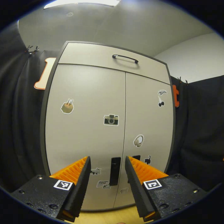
Operator: Tell me how far into the scene the bar handle at pixel x=125, y=58 sits, measured from the camera. Round it.
Robot: 15 inches
Operator: From the viewpoint of this shot, is the shoe cabinet at pixel x=95, y=131 under 26 inches away?
Robot: Yes
Operator: I'm trying to figure out if the spot at x=69, y=47 or the spot at x=182, y=139 is closer to the camera. Which?
Robot: The spot at x=69, y=47
Operator: How do the spot at x=60, y=177 and the spot at x=49, y=103 compare, which is closer to the camera?
Robot: The spot at x=60, y=177
Operator: Give an estimate of the distance between the bar handle at pixel x=125, y=58 and the spot at x=182, y=139. Round it.
Robot: 43 inches
